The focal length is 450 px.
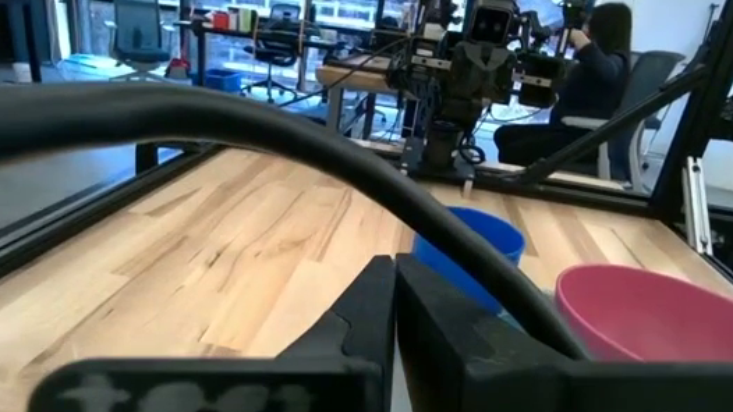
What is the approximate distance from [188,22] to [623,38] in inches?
153.80

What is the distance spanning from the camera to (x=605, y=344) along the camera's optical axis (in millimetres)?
261

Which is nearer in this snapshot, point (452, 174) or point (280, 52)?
point (452, 174)

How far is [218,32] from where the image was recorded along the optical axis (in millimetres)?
4358

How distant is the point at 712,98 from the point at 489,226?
50.7 centimetres

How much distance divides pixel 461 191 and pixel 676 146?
327 mm

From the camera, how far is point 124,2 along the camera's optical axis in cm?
444.5

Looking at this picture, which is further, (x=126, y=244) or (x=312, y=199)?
(x=312, y=199)

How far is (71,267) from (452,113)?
1.771 ft

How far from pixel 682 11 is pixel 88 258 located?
175.85 inches

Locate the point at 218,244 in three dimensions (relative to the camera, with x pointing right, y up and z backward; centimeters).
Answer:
(-15.8, -4.1, -47.9)

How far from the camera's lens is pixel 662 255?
0.60 m

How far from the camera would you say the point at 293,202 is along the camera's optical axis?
0.61m

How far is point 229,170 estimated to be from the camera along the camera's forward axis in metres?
0.68

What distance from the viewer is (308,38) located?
14.411 feet

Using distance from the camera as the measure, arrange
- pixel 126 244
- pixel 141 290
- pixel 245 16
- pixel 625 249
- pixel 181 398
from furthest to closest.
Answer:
pixel 245 16, pixel 625 249, pixel 126 244, pixel 141 290, pixel 181 398

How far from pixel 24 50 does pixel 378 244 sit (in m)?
4.44

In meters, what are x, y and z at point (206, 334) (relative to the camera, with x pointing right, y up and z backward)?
(-0.124, -0.100, -0.350)

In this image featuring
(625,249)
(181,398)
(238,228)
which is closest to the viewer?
(181,398)

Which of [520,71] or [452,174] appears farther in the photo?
[452,174]

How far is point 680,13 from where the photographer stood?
355.5 centimetres

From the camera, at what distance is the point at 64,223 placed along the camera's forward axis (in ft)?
1.47

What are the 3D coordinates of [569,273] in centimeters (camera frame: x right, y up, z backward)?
(15.1, -5.0, -34.0)
